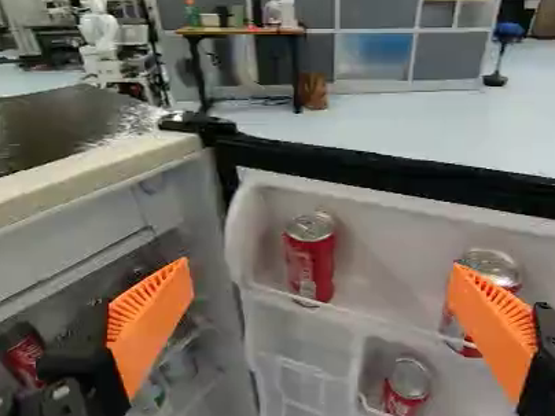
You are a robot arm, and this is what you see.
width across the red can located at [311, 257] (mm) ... 54
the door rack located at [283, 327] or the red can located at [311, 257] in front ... red can
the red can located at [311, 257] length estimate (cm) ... 10
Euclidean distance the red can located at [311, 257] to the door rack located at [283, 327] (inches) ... 6
